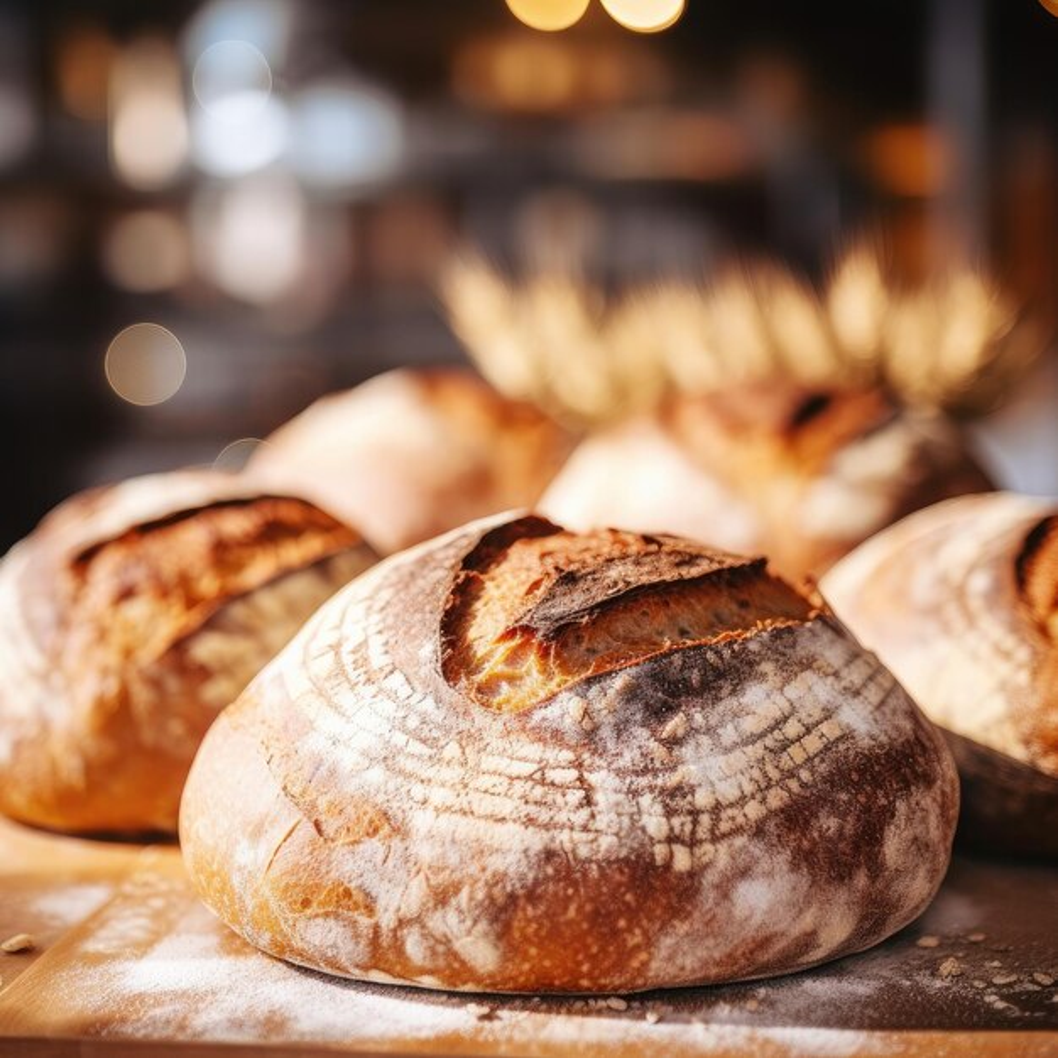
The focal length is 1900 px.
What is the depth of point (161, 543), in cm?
69.2
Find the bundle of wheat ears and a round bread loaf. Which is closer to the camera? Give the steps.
Bundle of wheat ears: at (741, 333), depth ~ 94.5 cm
Round bread loaf: at (567, 774), depth ~ 55.8 cm
Depths: 55.8 < 94.5
Closer to the camera: round bread loaf
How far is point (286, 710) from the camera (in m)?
0.591
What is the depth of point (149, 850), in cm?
66.6
